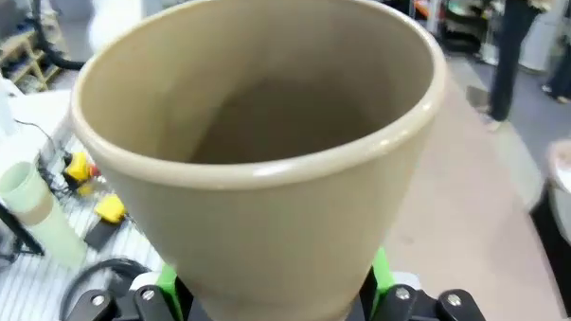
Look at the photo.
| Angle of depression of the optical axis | 44° |
